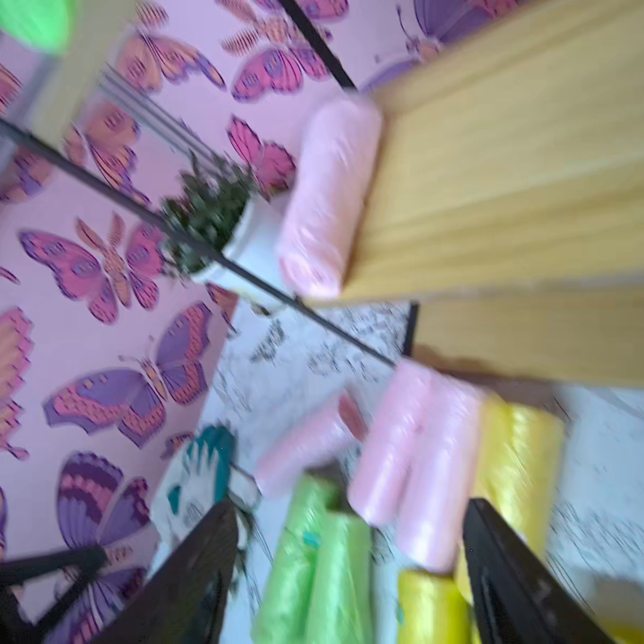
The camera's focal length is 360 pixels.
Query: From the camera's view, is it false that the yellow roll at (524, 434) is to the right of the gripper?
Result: no
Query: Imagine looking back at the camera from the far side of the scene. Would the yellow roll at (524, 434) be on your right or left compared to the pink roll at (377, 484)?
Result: left
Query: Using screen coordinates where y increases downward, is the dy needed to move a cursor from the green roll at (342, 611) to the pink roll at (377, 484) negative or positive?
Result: negative
